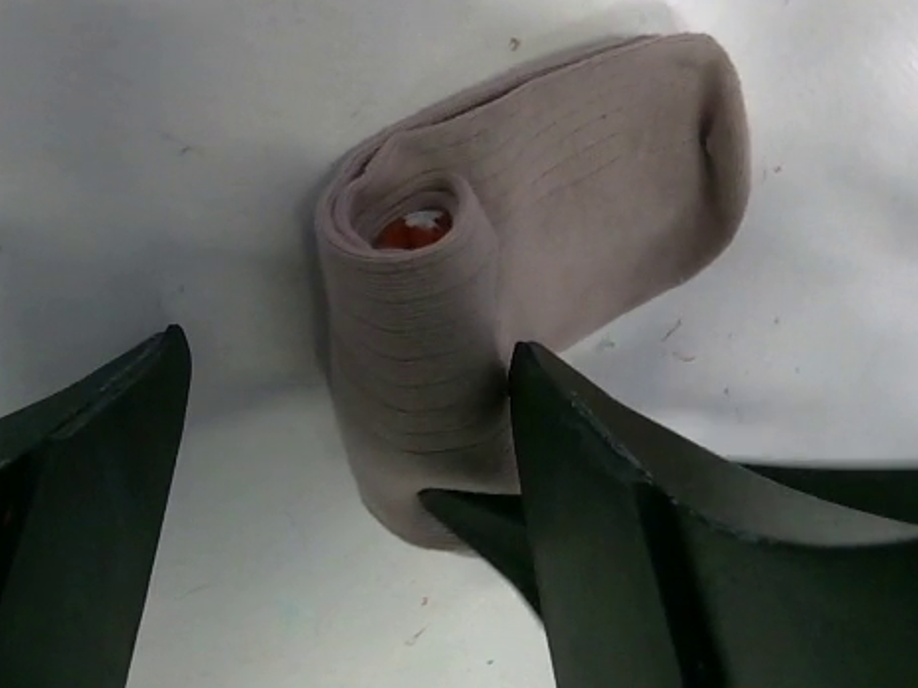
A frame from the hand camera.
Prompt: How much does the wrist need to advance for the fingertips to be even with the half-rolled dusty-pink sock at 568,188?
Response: 5.0 cm along the approach axis.

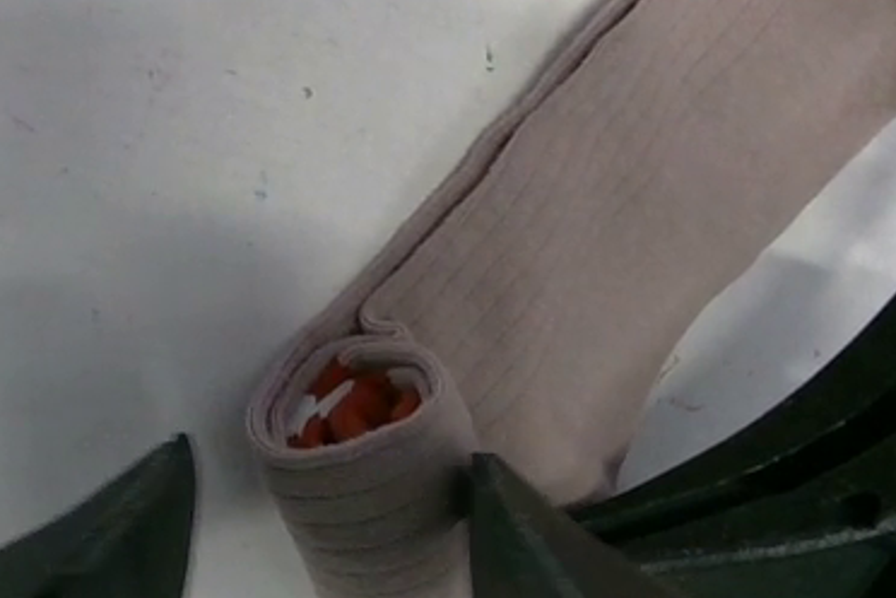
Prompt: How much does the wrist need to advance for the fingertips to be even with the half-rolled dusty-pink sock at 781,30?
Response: 9.4 cm along the approach axis.

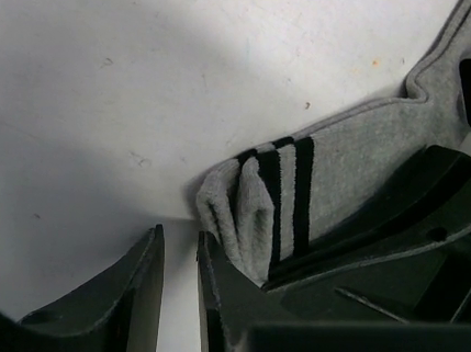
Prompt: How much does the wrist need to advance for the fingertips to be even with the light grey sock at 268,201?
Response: 2.0 cm along the approach axis.

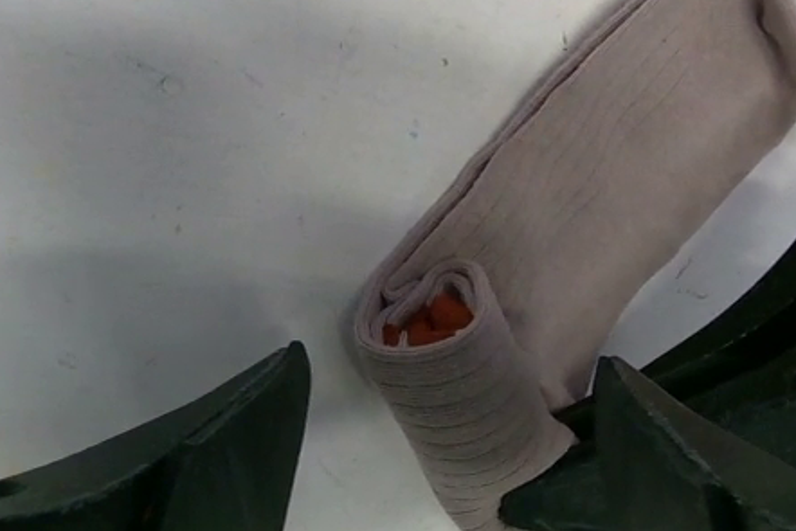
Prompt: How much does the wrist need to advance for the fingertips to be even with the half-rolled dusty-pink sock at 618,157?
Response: 7.1 cm along the approach axis.

